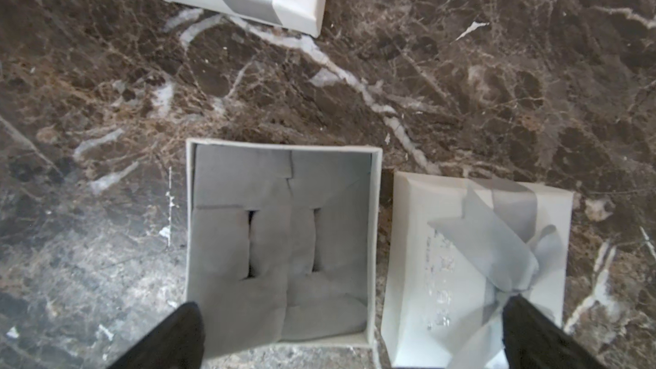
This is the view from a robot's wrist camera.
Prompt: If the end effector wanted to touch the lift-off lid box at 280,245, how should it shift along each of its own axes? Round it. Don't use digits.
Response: Three centimetres to the left, one centimetre up, two centimetres forward.

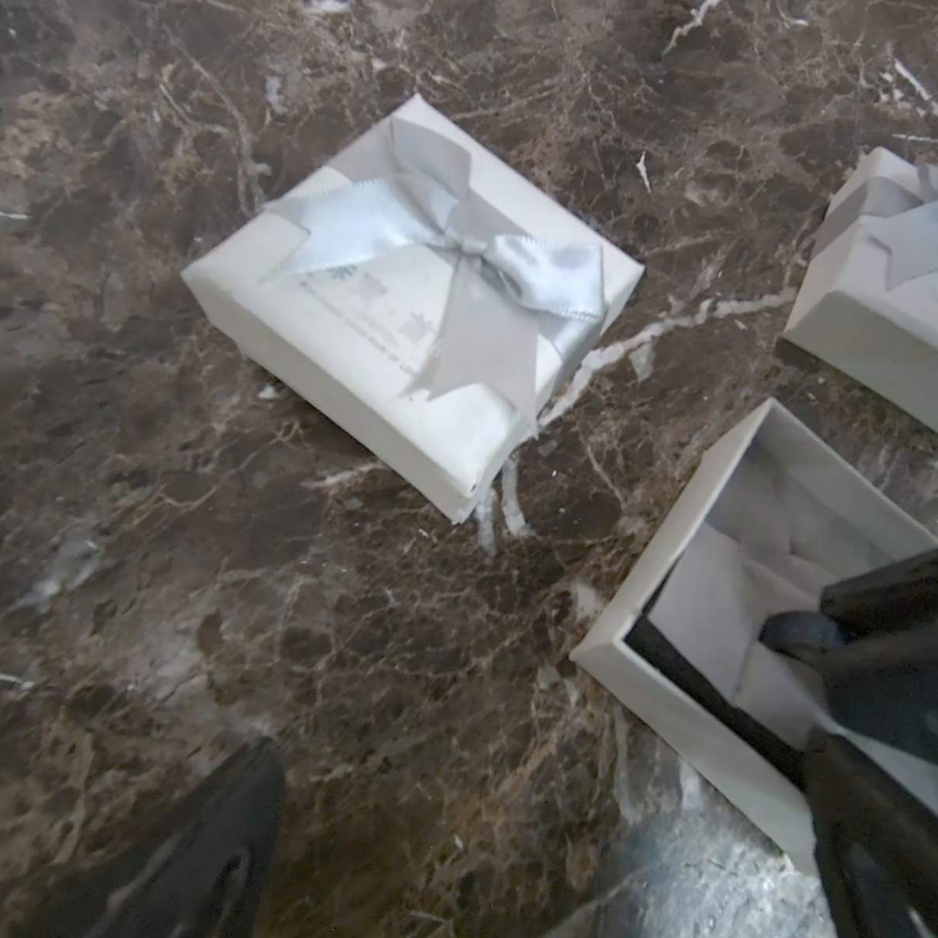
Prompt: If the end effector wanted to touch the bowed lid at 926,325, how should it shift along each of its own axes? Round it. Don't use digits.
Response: Twelve centimetres to the right, five centimetres up, ten centimetres forward.

